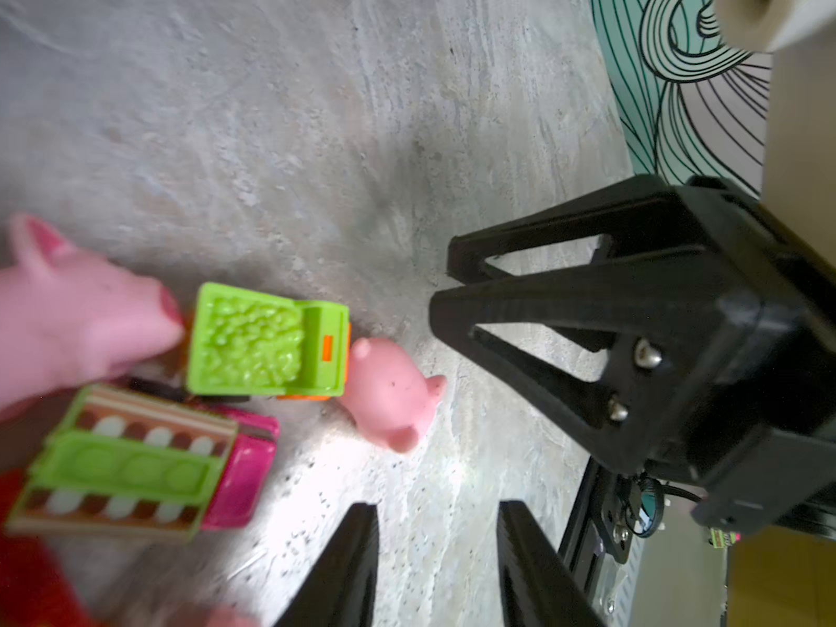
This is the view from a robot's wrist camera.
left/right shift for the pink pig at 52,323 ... 72 mm to the left
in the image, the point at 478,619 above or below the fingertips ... below
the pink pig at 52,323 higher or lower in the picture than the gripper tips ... higher
